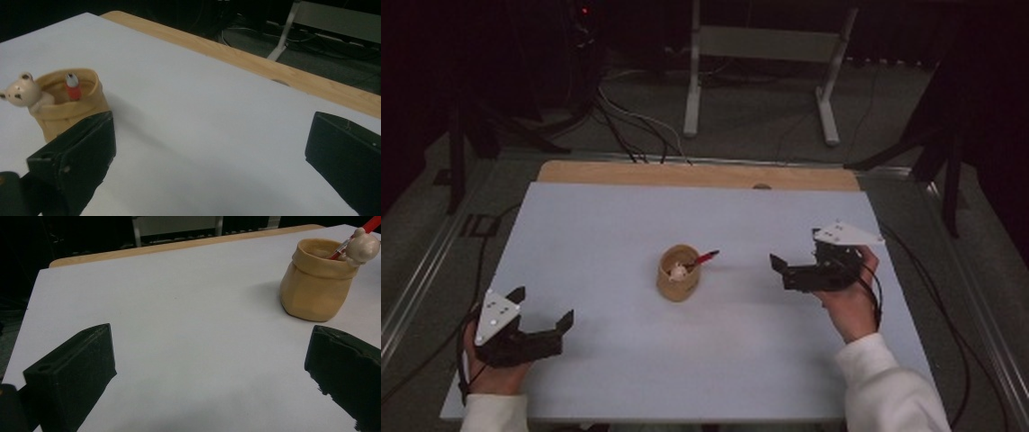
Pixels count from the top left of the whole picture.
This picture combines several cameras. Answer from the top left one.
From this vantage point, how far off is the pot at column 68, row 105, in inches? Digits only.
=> 8
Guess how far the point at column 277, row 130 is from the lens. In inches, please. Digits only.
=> 11
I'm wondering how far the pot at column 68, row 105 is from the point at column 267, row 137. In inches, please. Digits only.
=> 10
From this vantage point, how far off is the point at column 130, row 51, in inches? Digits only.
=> 16
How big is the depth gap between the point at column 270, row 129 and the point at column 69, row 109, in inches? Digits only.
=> 3
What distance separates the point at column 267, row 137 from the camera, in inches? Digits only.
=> 10
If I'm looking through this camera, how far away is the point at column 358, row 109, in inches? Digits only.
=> 13
